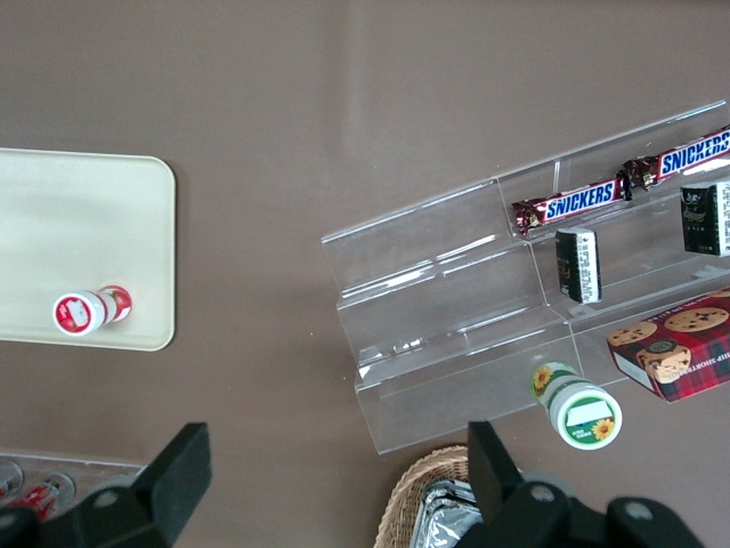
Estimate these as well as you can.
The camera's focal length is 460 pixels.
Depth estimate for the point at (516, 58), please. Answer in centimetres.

about 55 cm

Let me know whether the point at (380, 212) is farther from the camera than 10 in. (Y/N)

Y

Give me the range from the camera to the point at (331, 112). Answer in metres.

about 0.57 m

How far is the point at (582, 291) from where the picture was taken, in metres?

about 0.46 m

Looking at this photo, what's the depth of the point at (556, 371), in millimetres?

about 394 mm

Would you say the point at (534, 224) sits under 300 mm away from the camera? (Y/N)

N

